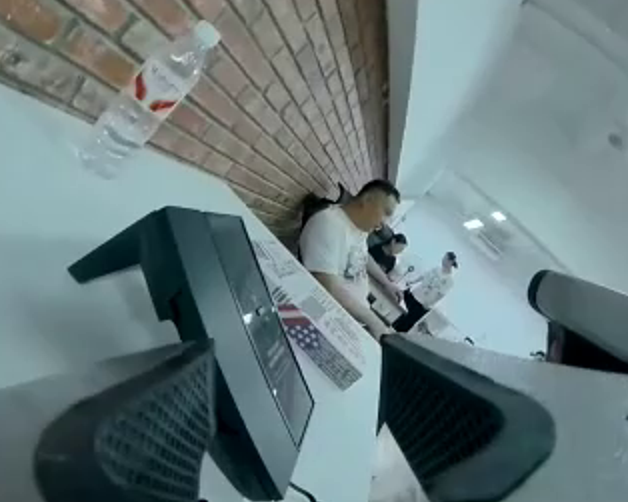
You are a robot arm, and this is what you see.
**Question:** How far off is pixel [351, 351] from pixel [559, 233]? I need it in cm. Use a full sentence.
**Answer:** The distance separating pixel [559, 233] and pixel [351, 351] is roughly 344.0 cm.

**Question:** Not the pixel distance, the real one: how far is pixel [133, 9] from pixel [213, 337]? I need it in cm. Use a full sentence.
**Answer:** Pixel [213, 337] lies at a distance from pixel [133, 9] of about 44.5 cm.

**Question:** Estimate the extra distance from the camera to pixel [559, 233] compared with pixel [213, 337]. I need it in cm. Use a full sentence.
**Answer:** The front-to-back separation from pixel [213, 337] back to pixel [559, 233] is 259.0 cm.

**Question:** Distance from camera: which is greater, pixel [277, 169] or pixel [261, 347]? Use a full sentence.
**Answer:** Out of pixel [277, 169] and pixel [261, 347], the one further from the camera is pixel [277, 169].

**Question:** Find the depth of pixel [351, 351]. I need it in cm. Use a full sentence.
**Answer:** As far as I can tell, pixel [351, 351] is 43.5 cm from the camera.

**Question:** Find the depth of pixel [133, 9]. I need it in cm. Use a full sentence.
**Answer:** Pixel [133, 9] is at a depth of 29.6 cm.

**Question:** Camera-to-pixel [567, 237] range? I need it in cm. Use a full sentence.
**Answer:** The distance from the camera to pixel [567, 237] is 273.4 cm.

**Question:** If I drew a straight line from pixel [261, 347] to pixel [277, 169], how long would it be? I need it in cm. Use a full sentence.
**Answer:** The straight-line distance between pixel [261, 347] and pixel [277, 169] is 87.9 cm.

